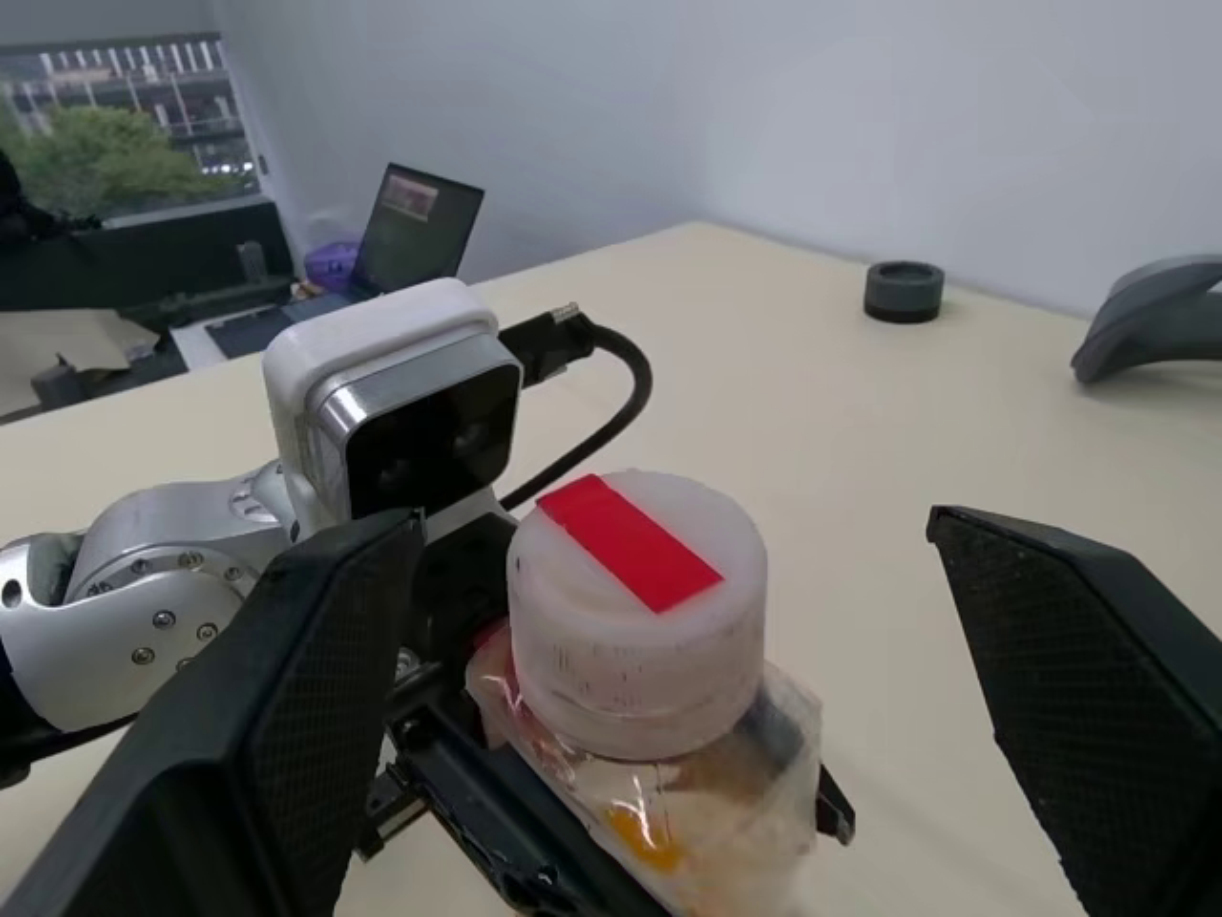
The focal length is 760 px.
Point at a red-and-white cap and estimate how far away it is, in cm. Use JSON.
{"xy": [640, 574], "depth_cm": 10.4}
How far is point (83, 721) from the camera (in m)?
0.196
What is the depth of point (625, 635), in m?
0.097
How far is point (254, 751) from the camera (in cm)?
5.8
